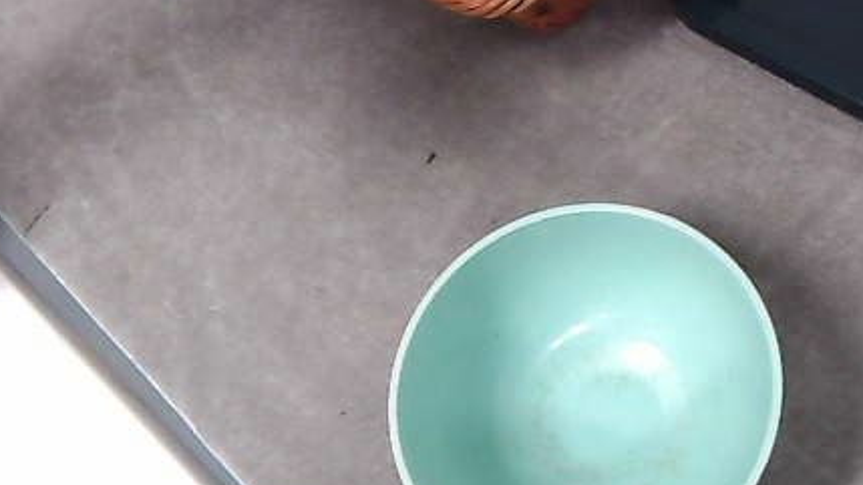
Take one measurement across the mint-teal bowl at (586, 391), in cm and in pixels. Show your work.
Actual size: about 11.9 cm
Edges: (391, 397), (781, 397)
Size in the image = 781 - 391 = 390 px
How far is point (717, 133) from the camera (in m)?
0.335
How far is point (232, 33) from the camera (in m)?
0.436
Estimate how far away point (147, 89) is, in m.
0.446
